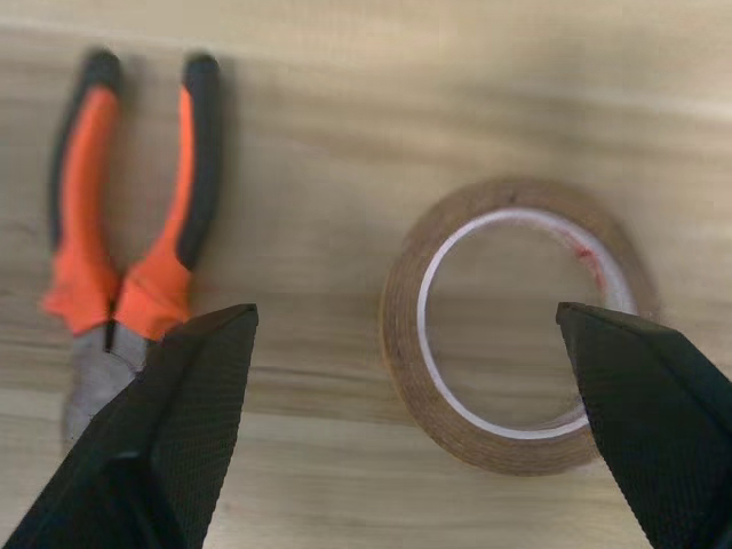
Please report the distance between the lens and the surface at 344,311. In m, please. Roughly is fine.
0.14
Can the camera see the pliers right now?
yep
